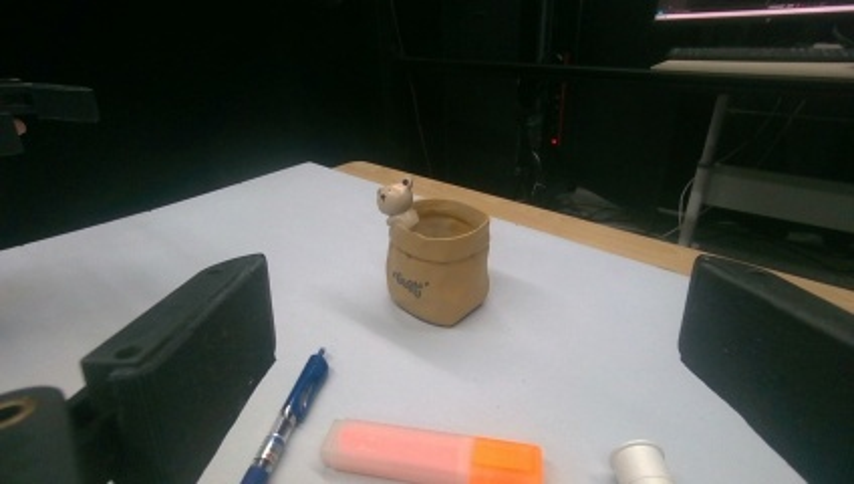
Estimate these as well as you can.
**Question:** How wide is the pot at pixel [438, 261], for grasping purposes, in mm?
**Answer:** 76 mm

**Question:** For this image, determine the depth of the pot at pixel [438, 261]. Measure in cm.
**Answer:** 30.9 cm

